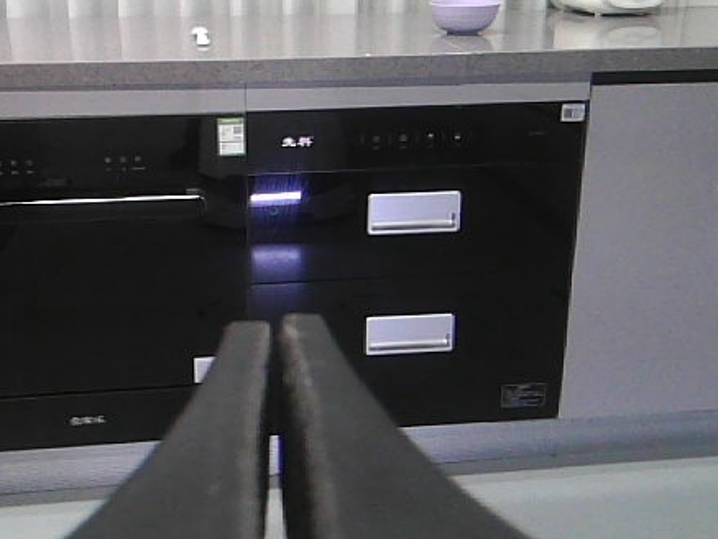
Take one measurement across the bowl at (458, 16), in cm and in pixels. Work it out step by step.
Real span ≈ 11.3 cm
Endpoints: (432, 16), (495, 16)
Apparent span = 495 − 432 = 63 px
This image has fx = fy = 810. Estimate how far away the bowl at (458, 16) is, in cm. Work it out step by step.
Distance = focal length × real span ÷ apparent span = 810 × 11.3 ÷ 63 = 145.3 cm
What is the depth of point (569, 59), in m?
1.348
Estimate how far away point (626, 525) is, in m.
1.443
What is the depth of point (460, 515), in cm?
7.1
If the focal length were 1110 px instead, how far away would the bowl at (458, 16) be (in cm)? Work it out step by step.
Distance = focal length × real span ÷ apparent span = 1110 × 11.3 ÷ 63 = 199.1 cm
